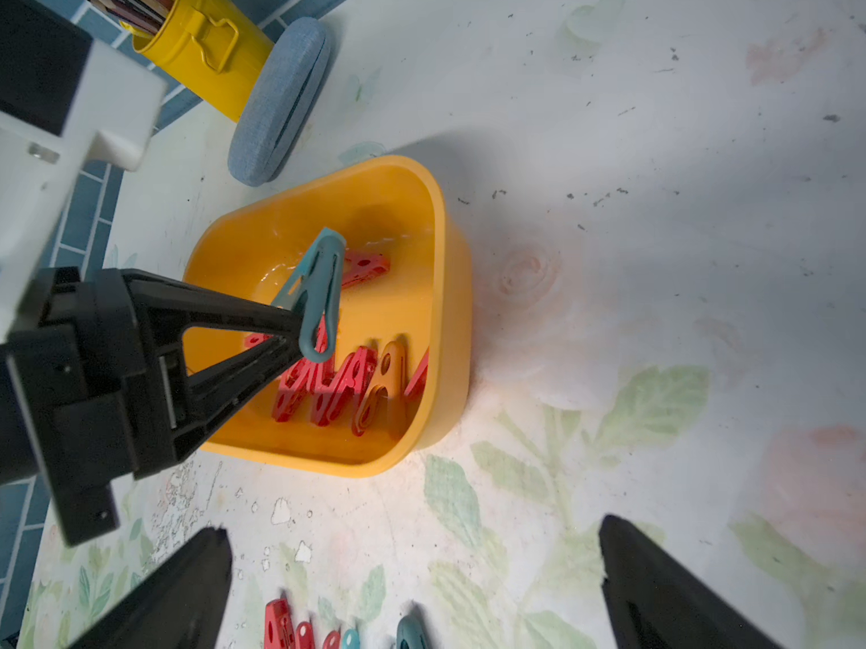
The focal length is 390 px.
Only counting the approach direction, the red clothespin near [282, 621] is forward of the fingertip plane by 0.087 m.
The forward distance from the fingertips along the tool axis to the teal clothespin near [316, 274] is 0.106 m.
Compared with the fingertips, the teal clothespin near [316, 274] sits off to the side by 0.041 m left.
The red clothespin near [282, 621] is positioned to the gripper's left.
In my own camera frame, to point at the teal clothespin near [316, 274] I have to go up.
